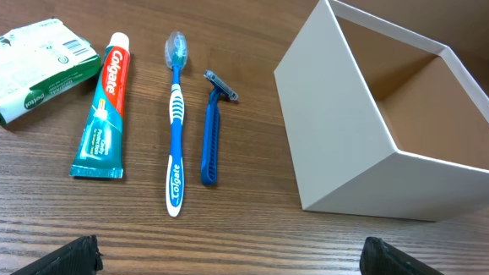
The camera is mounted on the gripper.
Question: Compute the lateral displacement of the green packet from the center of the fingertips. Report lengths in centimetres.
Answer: The sideways correction needed to align the end effector with the green packet is 14.6cm left.

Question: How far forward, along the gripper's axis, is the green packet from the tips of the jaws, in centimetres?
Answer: Only counting the approach direction, the green packet is forward of the fingertip plane by 12.5cm.

